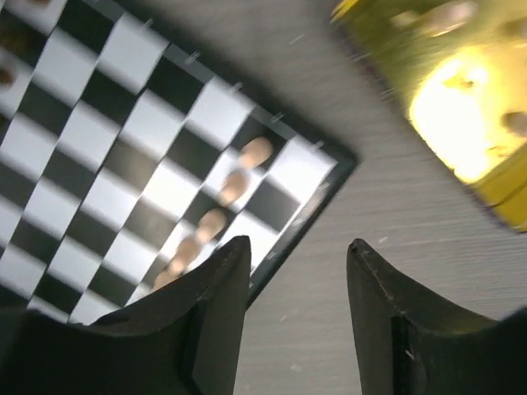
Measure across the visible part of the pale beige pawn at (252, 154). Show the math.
Real size ≈ 2.3 cm
Opposite edges: (242, 165), (267, 140)
Size in pixels = √((267 − 242)² + (165 − 140)²) = 35 px
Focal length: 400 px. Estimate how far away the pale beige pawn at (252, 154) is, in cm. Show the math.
Distance from the camera = focal length × real size / size in pixels = 400 × 2.3 / 35 = 26.3 cm
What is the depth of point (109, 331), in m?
0.062
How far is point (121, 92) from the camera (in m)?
0.254
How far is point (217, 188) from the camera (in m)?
0.271
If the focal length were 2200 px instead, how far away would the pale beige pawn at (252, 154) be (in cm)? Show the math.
Distance from the camera = focal length × real size / size in pixels = 2200 × 2.3 / 35 = 144.6 cm
